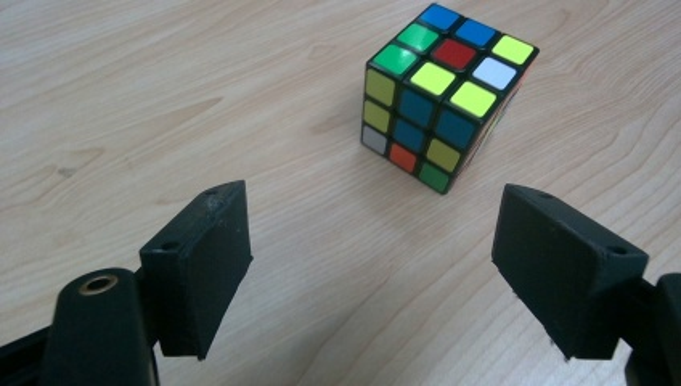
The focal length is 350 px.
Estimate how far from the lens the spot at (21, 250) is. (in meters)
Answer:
0.168
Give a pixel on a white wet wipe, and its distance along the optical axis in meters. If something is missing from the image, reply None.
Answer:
None
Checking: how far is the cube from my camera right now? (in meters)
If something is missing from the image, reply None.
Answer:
0.139
